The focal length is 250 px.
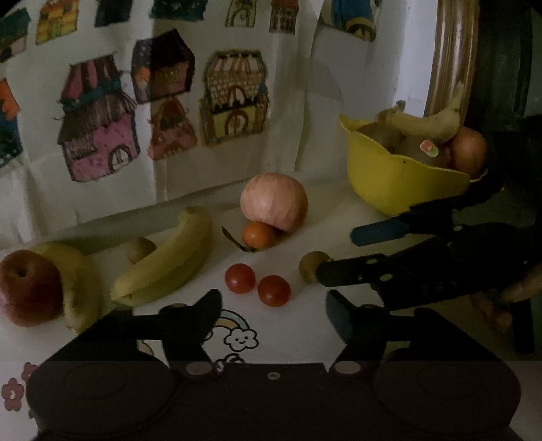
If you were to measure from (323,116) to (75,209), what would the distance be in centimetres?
32.4

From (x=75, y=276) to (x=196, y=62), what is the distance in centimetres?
21.8

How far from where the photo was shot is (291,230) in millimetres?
254

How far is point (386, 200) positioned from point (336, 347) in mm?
191

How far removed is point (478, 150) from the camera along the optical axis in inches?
8.45

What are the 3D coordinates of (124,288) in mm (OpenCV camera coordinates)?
(-113, 42, 167)

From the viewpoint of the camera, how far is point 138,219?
0.24 meters

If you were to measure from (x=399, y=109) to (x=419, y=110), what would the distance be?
0.04 meters

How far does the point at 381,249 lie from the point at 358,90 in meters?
0.25

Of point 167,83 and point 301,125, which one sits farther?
point 301,125

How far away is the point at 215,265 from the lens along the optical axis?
0.746ft

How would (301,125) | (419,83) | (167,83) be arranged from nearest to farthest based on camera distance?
(167,83)
(301,125)
(419,83)

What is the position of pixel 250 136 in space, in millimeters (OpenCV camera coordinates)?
(-25, -108, 271)

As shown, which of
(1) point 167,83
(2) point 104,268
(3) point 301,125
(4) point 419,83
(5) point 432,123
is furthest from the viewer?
(4) point 419,83

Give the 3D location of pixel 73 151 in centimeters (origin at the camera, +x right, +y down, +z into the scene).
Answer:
(-17.9, -7.3, 16.5)

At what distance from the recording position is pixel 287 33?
22.1cm

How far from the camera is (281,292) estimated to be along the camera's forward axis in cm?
18.9

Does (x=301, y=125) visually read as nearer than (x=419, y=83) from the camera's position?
Yes

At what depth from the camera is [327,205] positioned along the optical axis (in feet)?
1.06

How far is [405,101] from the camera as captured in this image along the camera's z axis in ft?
1.23

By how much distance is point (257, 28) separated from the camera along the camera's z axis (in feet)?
0.66

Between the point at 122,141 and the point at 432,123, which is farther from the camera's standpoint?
the point at 432,123

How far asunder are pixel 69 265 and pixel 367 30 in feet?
1.55
